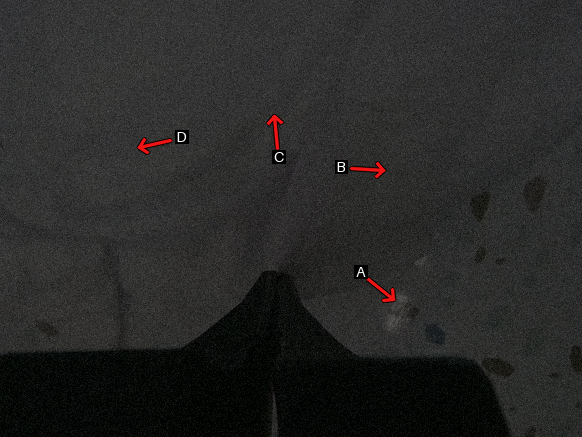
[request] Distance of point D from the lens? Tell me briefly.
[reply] Along the camera's viewing axis, point D is 24.3 cm out.
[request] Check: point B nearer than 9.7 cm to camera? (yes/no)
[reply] no
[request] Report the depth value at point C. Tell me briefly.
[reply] The estimated depth of point C from the camera is 22.4 cm.
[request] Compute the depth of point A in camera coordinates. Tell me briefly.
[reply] In this image, the depth of point A is roughly 23.4 cm.
